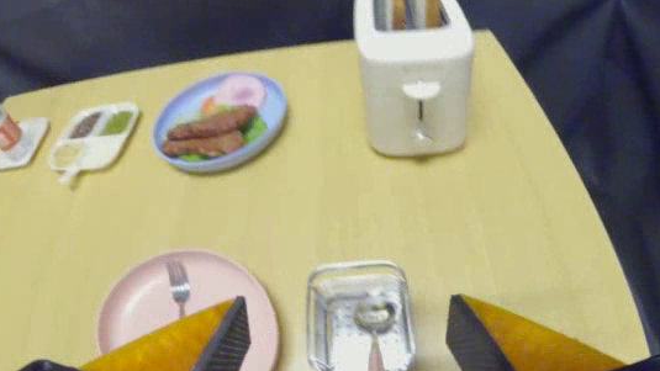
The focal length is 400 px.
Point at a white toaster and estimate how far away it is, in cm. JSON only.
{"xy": [415, 68], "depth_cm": 38.9}
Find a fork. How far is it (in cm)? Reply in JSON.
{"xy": [179, 284], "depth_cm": 36.6}
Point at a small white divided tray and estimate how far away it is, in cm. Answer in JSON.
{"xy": [93, 138], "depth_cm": 53.9}
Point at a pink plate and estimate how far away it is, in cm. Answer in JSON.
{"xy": [136, 307], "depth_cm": 34.0}
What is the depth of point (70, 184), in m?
0.49
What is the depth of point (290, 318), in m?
0.34
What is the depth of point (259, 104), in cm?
57.8
